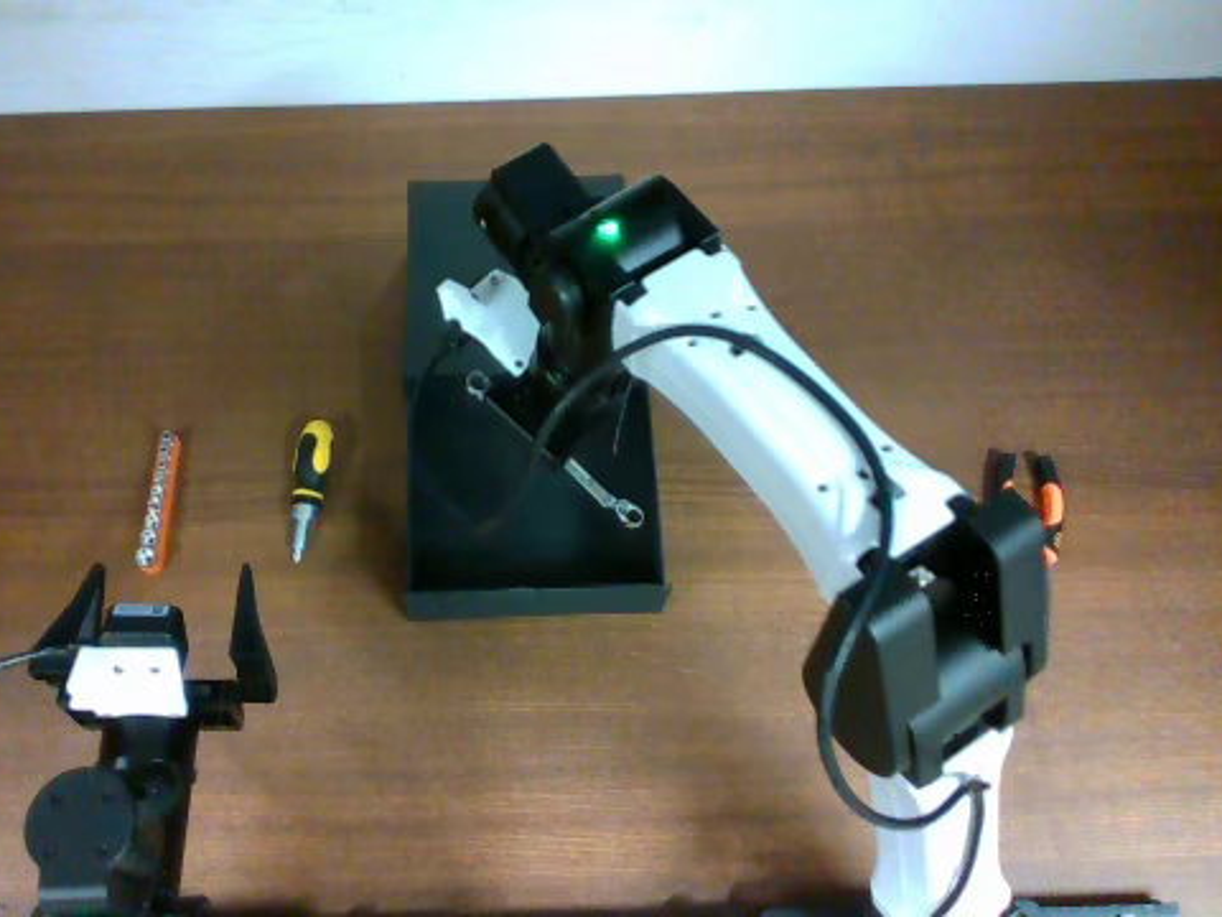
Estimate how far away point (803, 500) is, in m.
0.507
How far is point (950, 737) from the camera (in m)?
0.517
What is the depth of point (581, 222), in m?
0.579
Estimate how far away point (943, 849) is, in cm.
58.8
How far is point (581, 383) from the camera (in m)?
0.691
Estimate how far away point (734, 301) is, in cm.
54.7
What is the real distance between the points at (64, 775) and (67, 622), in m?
0.139
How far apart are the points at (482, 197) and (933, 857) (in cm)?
43.1
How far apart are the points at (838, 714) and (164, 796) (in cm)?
38.6
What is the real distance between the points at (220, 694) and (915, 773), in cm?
39.3
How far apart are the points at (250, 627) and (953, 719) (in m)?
0.411
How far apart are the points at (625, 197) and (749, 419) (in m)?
0.140
